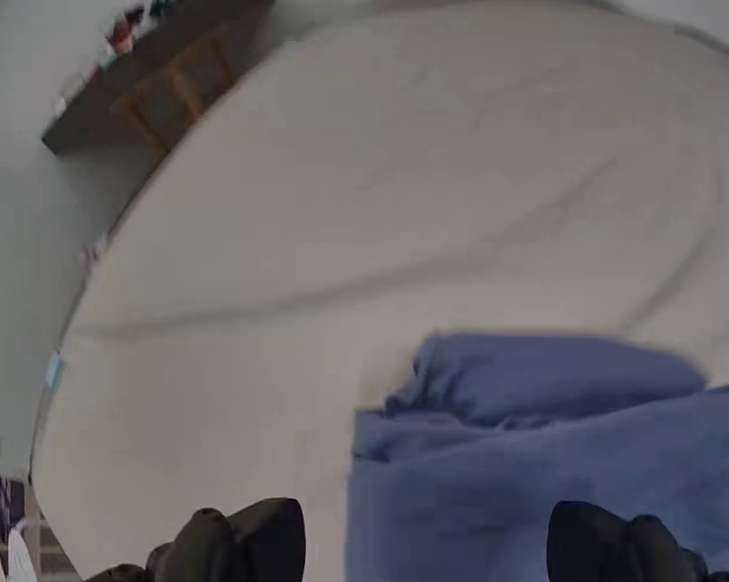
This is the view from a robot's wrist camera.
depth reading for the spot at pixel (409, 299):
238 millimetres
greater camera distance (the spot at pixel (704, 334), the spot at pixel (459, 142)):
the spot at pixel (459, 142)
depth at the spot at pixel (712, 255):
180 millimetres
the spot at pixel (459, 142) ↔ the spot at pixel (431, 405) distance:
263 millimetres
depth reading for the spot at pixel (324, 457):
198 millimetres
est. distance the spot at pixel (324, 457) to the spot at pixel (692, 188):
416 millimetres
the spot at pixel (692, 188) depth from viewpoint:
218 millimetres
